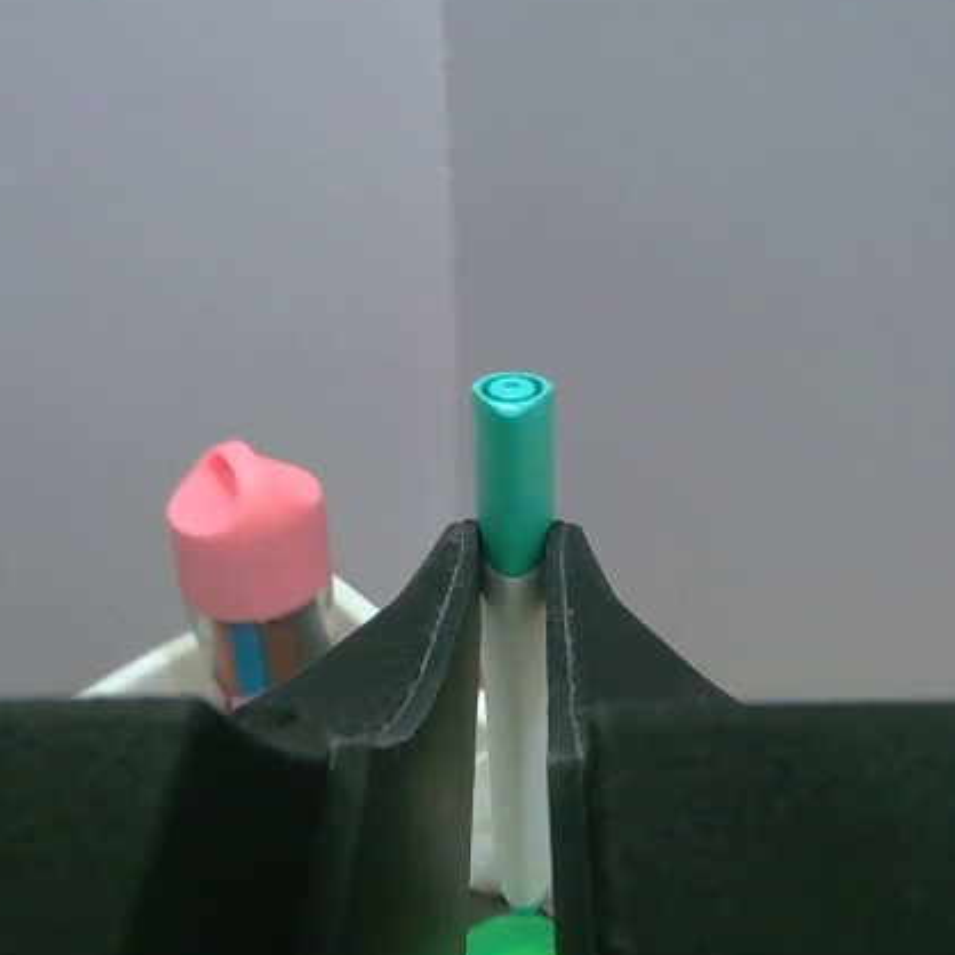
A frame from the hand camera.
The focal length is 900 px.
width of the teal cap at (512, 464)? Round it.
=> 1 cm.
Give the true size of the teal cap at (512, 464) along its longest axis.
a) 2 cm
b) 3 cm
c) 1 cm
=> b)
